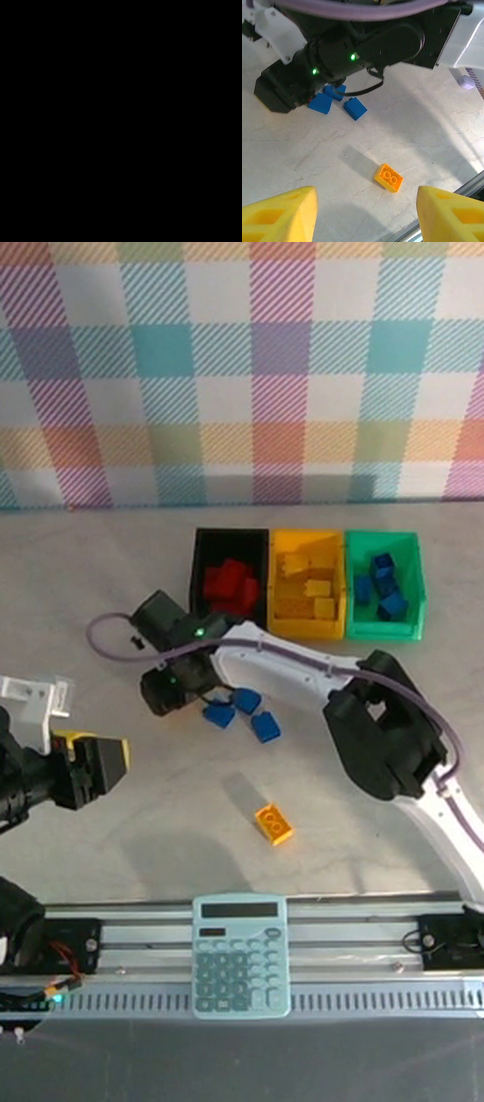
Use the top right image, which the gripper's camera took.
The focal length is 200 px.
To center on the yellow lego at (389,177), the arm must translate right.
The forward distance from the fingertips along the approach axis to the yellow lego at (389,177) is 21.5 centimeters.
